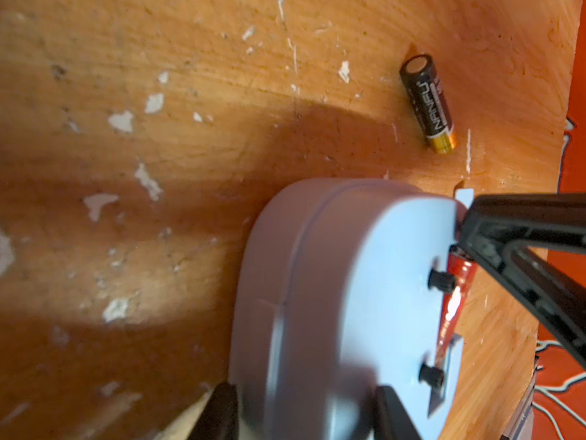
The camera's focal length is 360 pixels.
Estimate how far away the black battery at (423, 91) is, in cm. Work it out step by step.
Actual size ~ 4.9 cm
Edges: (413, 56), (443, 153)
Size in the image = sqrt((443 - 413)**2 + (153 - 56)**2) = 102 px
Distance from the camera = focal length * actual size / size in the image = 360 * 4.9 / 102 = 17.3 cm
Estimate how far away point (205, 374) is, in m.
0.100
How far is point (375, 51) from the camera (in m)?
0.144
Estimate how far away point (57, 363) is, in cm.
7.3
